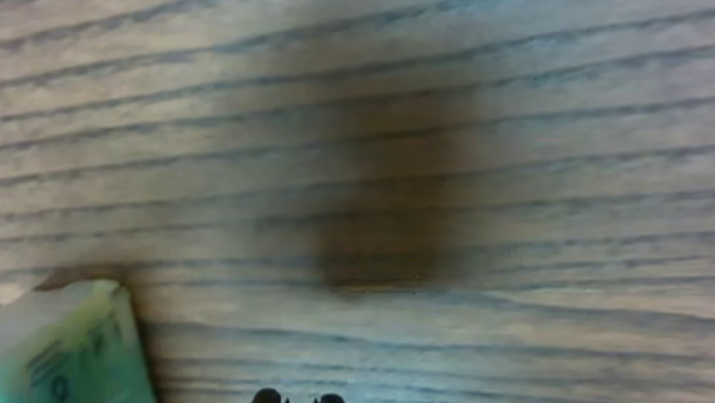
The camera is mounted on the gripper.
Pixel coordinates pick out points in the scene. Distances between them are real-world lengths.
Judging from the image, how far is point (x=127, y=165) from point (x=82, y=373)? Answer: 0.045 metres
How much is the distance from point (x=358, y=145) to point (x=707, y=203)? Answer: 0.069 metres
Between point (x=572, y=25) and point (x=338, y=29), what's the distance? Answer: 0.044 metres
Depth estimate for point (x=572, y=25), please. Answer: 0.104 metres
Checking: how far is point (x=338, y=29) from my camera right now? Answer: 0.107 metres
